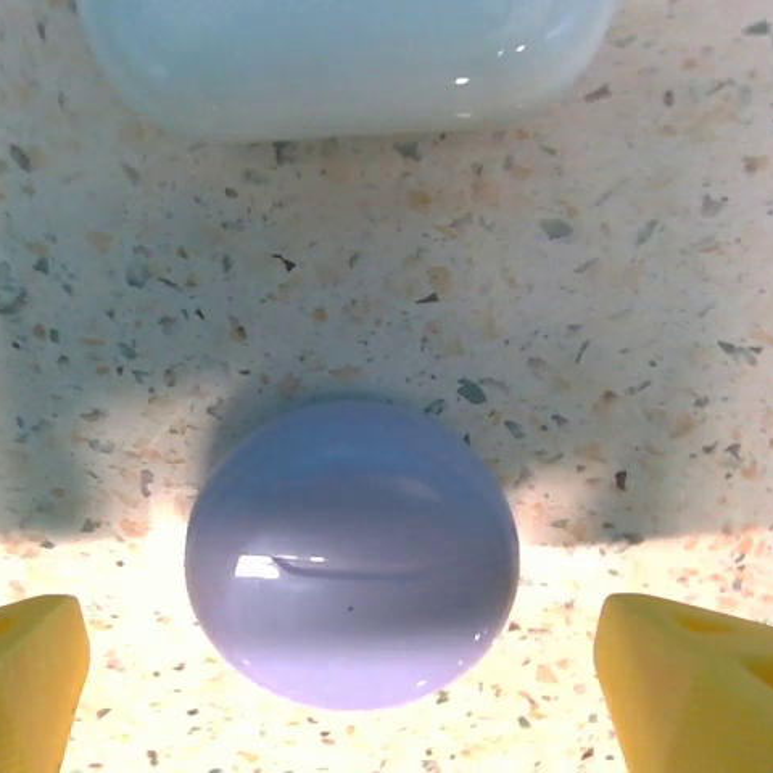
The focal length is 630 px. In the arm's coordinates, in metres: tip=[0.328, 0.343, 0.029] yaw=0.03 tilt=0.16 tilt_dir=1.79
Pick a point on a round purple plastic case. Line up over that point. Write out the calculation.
Round purple plastic case: at (351, 546)
Going straight down, the gripper lands at: (340, 627)
Error right in the picture ≈ 0.001 m
Error up in the picture ≈ 0.014 m
Picture right, in the arm's axes = (cos(yaw), sin(yaw)) = (cos(0.03), sin(0.03)) = (1.000, 0.030)
Picture up, in the arm's axes = (-sin(yaw), cos(yaw)) = (-0.030, 1.000)
Move = error right × picture right + error up × picture up = 0.001 × (1.000, 0.030) + 0.014 × (-0.030, 1.000) = (0.001, 0.014) m
New position = tip + move = (0.328, 0.343) + (0.001, 0.014) = (0.329, 0.357) m
Length of the move = √(0.001² + 0.014²) = 0.014 m
Already lined up (within 0.02 m)? 0.014 < 0.02, so yes
